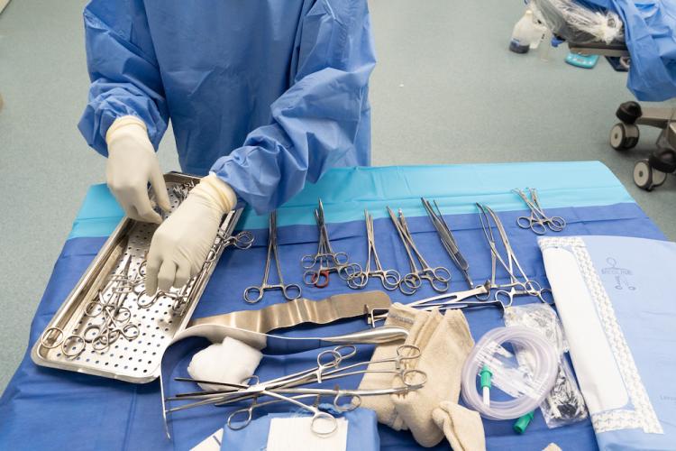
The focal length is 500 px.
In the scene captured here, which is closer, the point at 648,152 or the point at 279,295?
the point at 279,295

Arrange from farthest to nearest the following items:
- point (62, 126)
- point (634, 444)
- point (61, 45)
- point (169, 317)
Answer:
point (61, 45) → point (62, 126) → point (169, 317) → point (634, 444)

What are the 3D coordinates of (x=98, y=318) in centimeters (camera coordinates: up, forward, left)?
(-20, 106, 51)

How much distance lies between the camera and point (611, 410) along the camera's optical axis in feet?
3.11

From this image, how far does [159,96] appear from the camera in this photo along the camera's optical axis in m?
1.38

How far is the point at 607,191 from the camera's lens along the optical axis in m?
1.49

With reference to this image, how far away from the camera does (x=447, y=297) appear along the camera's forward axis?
1162mm

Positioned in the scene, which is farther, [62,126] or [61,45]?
[61,45]

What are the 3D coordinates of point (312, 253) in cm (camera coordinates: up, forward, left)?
(-7, 126, 7)

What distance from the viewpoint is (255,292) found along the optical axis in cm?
117

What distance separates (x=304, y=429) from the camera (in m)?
0.85

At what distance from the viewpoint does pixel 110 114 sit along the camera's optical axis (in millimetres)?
1190

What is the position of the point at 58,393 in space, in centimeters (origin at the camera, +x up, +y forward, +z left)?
(-32, 95, 54)

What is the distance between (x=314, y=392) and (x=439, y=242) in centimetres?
57

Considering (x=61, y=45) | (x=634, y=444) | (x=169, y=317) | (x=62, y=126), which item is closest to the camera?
(x=634, y=444)

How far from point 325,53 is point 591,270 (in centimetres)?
82

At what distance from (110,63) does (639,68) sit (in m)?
2.25

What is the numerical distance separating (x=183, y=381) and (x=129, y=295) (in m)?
0.27

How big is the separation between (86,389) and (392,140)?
2.36 meters

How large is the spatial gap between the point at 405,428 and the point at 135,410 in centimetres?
51

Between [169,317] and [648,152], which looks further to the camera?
[648,152]

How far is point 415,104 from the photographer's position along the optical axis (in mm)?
3305

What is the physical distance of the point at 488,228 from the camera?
135 cm
